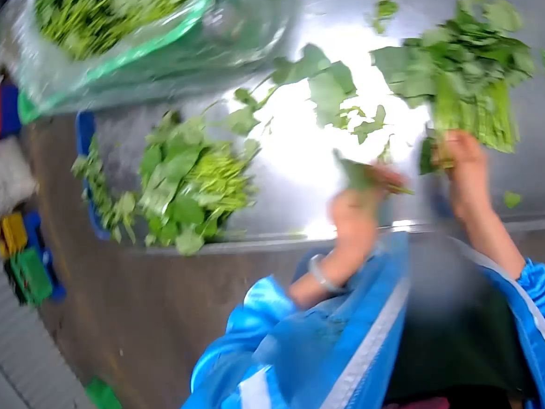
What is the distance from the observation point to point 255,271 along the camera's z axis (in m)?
1.691

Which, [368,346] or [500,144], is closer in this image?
[368,346]

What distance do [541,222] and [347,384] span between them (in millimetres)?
644

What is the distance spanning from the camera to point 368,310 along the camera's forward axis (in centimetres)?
24.8

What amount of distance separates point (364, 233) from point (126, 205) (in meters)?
0.731

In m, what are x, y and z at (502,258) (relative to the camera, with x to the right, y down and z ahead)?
(0.295, 0.066, 0.278)

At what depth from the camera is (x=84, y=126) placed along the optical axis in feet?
3.729

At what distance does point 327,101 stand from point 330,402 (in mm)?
524

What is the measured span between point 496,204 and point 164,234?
759 millimetres

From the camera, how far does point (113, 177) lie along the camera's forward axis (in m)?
0.807

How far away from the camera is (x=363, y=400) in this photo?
0.546 feet

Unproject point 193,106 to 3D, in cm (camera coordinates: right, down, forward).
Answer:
(-20.1, -24.4, 67.2)

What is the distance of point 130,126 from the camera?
0.740 meters

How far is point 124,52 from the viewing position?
35.3cm

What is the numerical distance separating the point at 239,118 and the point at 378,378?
0.566m

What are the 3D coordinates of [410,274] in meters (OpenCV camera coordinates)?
(0.154, 0.078, 0.290)

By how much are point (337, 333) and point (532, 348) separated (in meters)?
0.190

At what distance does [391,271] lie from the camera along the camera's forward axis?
0.997ft

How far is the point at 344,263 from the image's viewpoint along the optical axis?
35.5 centimetres
